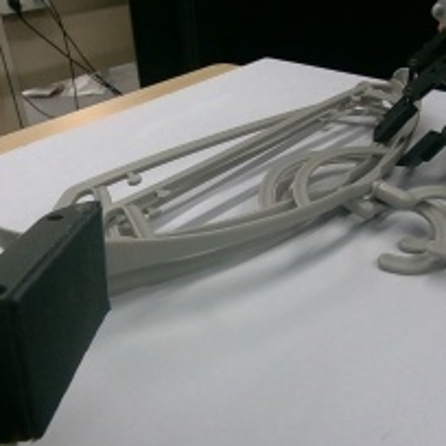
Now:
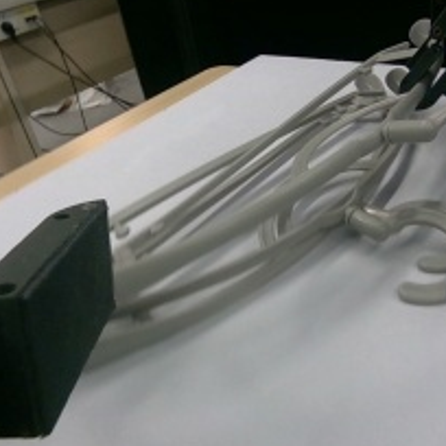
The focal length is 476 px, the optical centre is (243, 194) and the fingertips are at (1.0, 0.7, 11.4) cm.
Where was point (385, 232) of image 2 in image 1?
[374, 214]
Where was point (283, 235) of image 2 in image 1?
[279, 204]
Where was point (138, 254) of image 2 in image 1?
[144, 208]
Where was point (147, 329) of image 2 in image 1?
[147, 270]
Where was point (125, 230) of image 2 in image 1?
[137, 178]
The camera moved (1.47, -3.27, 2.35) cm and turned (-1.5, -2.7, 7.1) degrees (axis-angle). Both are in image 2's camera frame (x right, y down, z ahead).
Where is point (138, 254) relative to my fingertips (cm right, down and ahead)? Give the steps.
Match in image 1: (144, 208)
Lens distortion: small
Corrected for the turn = (144, 208) rotated by (1.5, 2.7, -7.1) degrees = (169, 206)
Parallax in y = 206 - 254 = -48 px
Pixels from centre = 206 - 194 = 12 px
Depth = (focal length * move down - pixels from centre * move ahead) / parallax = (476 * (-3.27) - 12 * 2.35) / (-48) = (-1556.52 - 28.2) / (-48) = -1584.72 / (-48) = 33.0 cm
Right of the camera = (x - centre x) * depth / focal length = (138 - 243) * 33.0 / 476 = -7.3 cm
Down from the camera = (y - centre y) * depth / focal length = (254 - 194) * 33.0 / 476 = 4.2 cm
Offset = (right, down, depth) - fingertips = (-7.3, 4.2, 33.0) - (1.0, 0.7, 11.4) = (-8.3, 3.5, 21.6) cm
Between the fingers? no
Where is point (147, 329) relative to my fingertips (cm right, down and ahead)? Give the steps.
Match in image 1: (147, 270)
Lens distortion: small
Corrected for the turn = (147, 270) rotated by (1.5, 2.7, -7.1) degrees = (180, 267)
Parallax in y = 267 - 329 = -62 px
Pixels from centre = 267 - 194 = 73 px
Depth = (focal length * move down - pixels from centre * move ahead) / parallax = (476 * (-3.27) - 73 * 2.35) / (-62) = (-1556.52 - 171.55) / (-62) = -1728.07 / (-62) = 27.9 cm
Right of the camera = (x - centre x) * depth / focal length = (147 - 243) * 27.9 / 476 = -5.6 cm
Down from the camera = (y - centre y) * depth / focal length = (329 - 194) * 27.9 / 476 = 7.9 cm
Offset = (right, down, depth) - fingertips = (-5.6, 7.9, 27.9) - (1.0, 0.7, 11.4) = (-6.6, 7.2, 16.5) cm
Between the fingers? no
